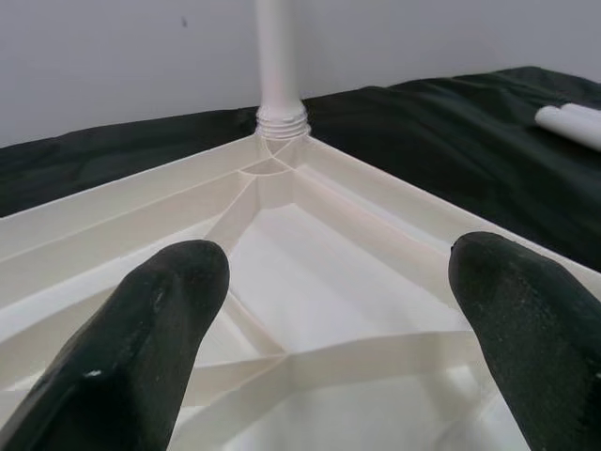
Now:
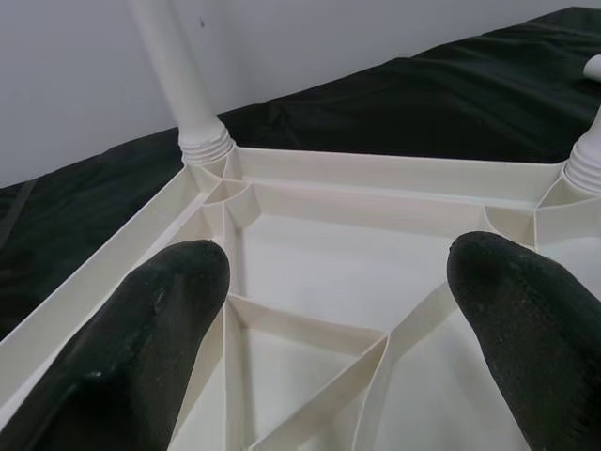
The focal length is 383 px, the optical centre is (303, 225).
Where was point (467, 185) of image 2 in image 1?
[419, 202]
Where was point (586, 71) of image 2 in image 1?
[537, 119]
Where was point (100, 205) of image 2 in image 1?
[51, 184]
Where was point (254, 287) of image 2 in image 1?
hidden
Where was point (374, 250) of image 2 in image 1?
[323, 252]
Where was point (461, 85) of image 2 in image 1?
[427, 116]
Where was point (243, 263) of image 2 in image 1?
hidden
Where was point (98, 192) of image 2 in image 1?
[51, 171]
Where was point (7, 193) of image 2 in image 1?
out of view
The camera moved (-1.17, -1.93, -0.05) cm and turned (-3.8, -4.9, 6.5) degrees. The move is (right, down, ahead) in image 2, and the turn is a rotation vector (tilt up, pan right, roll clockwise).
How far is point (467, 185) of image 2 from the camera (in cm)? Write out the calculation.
Same point in image 1: (419, 202)
Lens distortion: small
Without the rotation = (419, 202) rotated by (3.8, 4.9, -6.5) degrees = (452, 160)
Disparity in y = 160 − 185 = -25 px
Pixels from centre = 160 − 225 = -65 px
Depth = (focal length × move down − pixels from centre × move ahead) / disparity = (383 × (-1.93) − (-65) × (-0.05)) / (-25) = (-739.19 − 3.25) / (-25) = -742.44 / (-25) = 29.7 cm
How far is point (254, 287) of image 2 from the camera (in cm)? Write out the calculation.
Same point in image 1: hidden, so can't triangulate
Depth by eye ≈ 25.5 cm
